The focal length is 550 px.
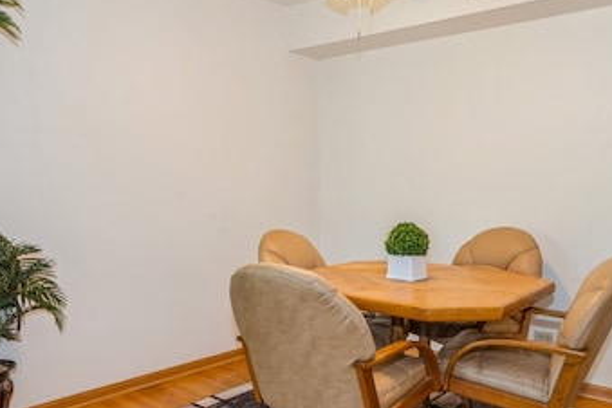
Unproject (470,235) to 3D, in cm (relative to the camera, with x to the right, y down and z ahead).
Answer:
(116, 22, 386)

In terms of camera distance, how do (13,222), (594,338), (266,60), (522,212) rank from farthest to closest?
(266,60) → (522,212) → (13,222) → (594,338)

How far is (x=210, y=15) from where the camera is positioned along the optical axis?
12.9 feet

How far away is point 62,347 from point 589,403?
10.2 ft

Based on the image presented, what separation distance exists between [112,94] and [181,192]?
784mm

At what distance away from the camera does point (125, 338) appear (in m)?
3.48

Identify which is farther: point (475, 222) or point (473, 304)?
point (475, 222)

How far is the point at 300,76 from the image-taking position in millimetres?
4653

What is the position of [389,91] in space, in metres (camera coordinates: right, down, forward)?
(0.65, -0.89, 4.30)

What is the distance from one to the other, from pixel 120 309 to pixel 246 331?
1657 mm

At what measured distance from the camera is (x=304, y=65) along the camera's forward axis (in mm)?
4679

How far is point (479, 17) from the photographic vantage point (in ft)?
11.6

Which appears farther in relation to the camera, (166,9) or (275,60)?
(275,60)

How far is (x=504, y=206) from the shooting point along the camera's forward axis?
3698mm

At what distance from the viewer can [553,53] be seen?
347 cm

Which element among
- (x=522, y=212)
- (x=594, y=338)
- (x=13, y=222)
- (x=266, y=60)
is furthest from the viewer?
(x=266, y=60)

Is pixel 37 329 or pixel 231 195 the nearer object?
pixel 37 329

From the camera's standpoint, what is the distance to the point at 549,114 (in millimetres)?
3491

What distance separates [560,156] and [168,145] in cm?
255

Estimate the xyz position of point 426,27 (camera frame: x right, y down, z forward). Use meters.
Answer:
(0.84, -1.21, 3.76)

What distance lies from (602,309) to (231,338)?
2812 mm

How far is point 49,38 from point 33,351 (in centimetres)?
173

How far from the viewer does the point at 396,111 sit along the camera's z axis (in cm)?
426
